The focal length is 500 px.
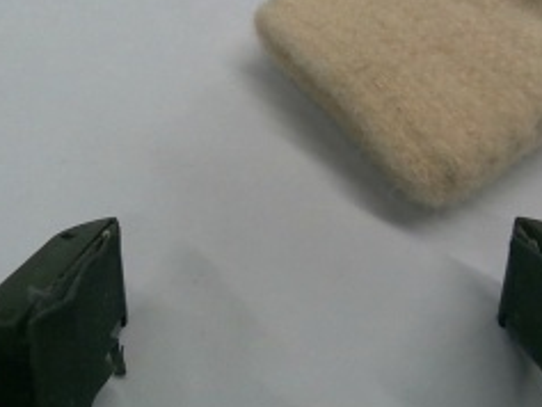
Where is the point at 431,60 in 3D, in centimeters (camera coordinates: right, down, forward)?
(3.8, -3.4, 11.8)

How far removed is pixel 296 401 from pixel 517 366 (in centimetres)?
4.7

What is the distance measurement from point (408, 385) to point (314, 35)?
0.274 feet

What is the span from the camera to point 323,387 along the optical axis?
0.330ft

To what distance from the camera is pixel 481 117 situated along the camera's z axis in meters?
0.110

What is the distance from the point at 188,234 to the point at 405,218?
2.07 inches

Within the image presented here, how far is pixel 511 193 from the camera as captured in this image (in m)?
0.123

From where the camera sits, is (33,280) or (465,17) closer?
(33,280)

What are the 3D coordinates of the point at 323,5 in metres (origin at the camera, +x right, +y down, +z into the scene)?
(0.014, -0.051, 0.129)

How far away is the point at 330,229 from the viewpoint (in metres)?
0.119

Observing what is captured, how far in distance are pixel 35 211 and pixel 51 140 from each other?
22 mm

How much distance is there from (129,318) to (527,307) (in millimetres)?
79

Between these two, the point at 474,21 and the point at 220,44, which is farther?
the point at 220,44

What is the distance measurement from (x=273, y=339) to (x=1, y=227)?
0.072m

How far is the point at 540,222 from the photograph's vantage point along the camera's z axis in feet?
0.285

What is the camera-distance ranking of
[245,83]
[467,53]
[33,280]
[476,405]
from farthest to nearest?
[245,83] → [467,53] → [476,405] → [33,280]

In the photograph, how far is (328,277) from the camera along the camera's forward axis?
0.113 meters

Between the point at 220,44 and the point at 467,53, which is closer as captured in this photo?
the point at 467,53

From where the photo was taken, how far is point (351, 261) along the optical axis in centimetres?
11.5

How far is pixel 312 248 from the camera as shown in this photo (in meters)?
0.117

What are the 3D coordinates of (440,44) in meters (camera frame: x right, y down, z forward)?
(0.041, -0.038, 0.120)

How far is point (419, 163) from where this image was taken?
4.21 inches

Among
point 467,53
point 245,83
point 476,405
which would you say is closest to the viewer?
point 476,405
